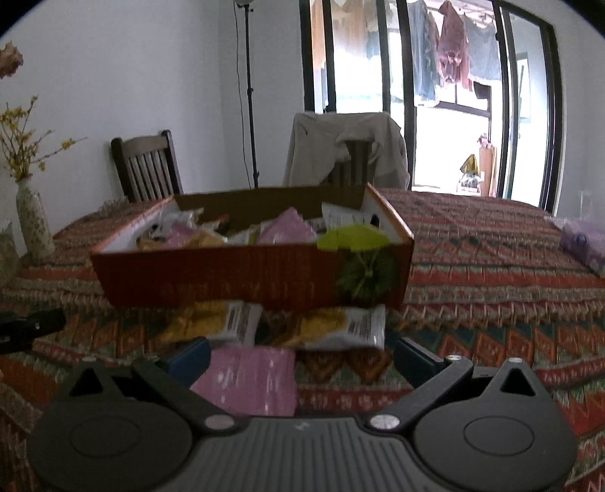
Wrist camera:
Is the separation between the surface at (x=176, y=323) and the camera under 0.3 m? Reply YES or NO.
YES
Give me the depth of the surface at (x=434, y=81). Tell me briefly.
Somewhere near 1.90 m.
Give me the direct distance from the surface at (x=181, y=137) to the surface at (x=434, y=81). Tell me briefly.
approx 2.19 m
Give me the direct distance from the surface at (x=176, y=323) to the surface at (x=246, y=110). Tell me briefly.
Best guess: 1.77 m.
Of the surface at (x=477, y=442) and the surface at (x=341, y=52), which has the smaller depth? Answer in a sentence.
The surface at (x=477, y=442) is in front.
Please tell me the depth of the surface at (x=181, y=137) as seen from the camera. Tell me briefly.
About 1.25 m.
